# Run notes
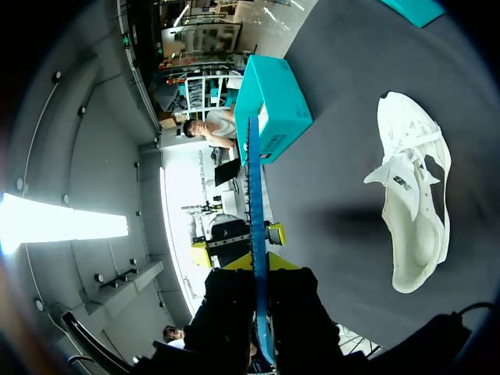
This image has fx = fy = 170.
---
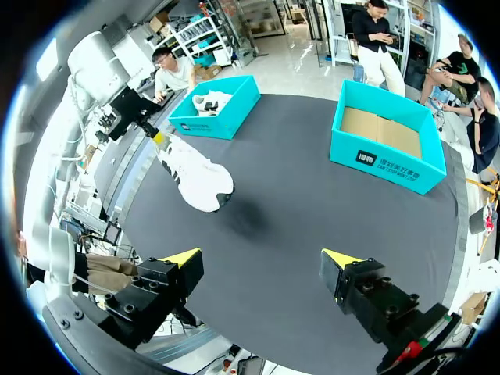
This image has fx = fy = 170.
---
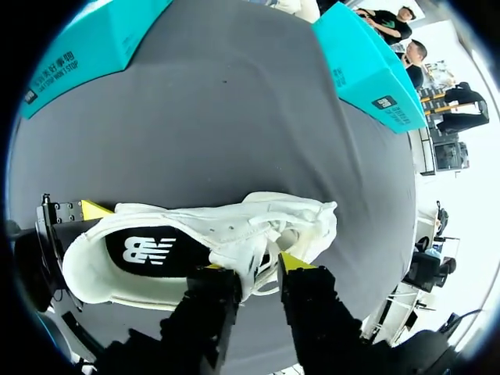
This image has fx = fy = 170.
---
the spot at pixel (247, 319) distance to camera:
19.9 cm.
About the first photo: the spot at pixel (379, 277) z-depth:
26.0 cm.
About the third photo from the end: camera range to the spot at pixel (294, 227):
63.7 cm.
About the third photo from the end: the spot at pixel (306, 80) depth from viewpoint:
39.9 cm.
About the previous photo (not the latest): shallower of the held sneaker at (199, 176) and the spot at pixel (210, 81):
The held sneaker at (199, 176).
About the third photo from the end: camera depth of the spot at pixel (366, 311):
28.0 cm.
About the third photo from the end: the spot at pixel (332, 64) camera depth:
28.7 cm.
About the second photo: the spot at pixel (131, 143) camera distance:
109.5 cm.
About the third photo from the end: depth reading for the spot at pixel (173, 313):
368.6 cm.
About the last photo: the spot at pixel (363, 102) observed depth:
28.3 cm.
